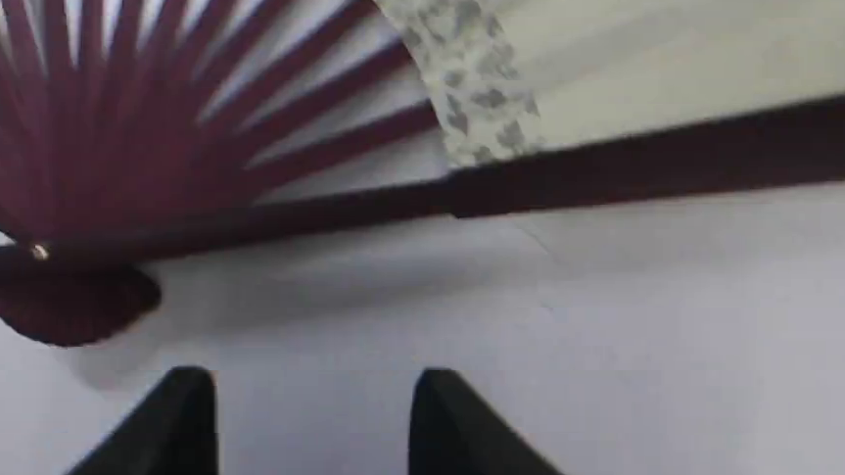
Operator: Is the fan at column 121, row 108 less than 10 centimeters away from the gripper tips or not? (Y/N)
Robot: N.
